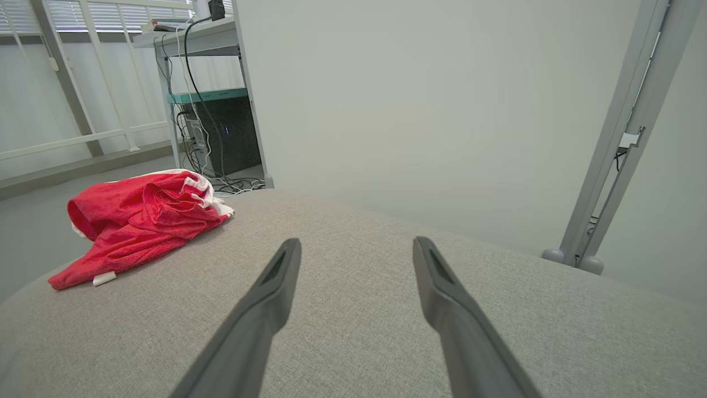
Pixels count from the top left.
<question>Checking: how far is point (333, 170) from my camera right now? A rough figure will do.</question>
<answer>About 0.89 metres.</answer>
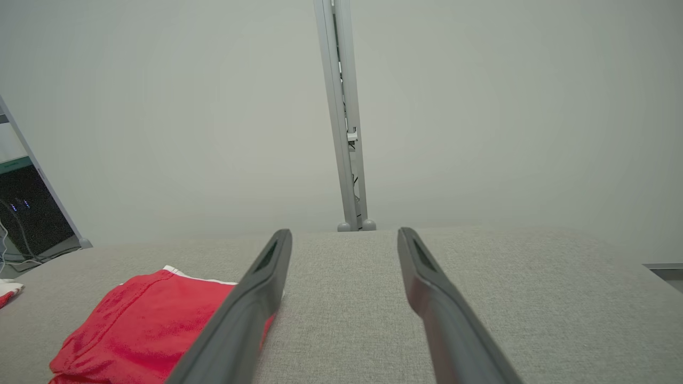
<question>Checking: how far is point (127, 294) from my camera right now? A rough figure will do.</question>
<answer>About 0.26 metres.</answer>
